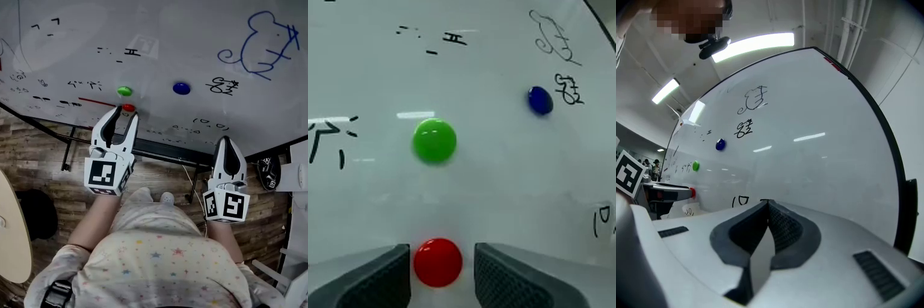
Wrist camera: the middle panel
### How wide do my fingers need to spread to hold the green magnet @ x=434, y=142?
(a) 1.2 inches
(b) 5.0 inches
(c) 10.3 inches
(d) 2.5 inches
(a)

### how far is it the red magnet @ x=440, y=263 to the green magnet @ x=434, y=142
(a) 3.0 inches
(b) 1.4 inches
(a)

